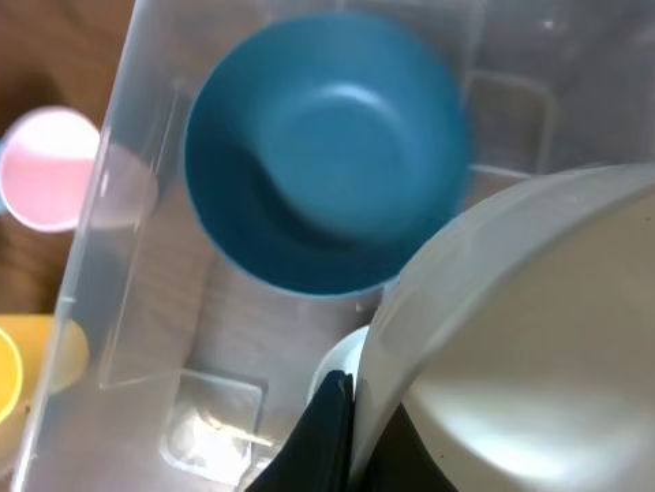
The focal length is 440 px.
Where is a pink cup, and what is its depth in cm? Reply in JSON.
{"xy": [48, 149], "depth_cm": 28.9}
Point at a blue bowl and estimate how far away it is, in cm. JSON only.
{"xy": [326, 142], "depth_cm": 30.4}
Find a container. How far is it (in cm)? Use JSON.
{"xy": [175, 417], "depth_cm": 34.8}
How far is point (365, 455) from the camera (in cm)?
6.7
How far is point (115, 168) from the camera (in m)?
0.226
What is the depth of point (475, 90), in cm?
34.4
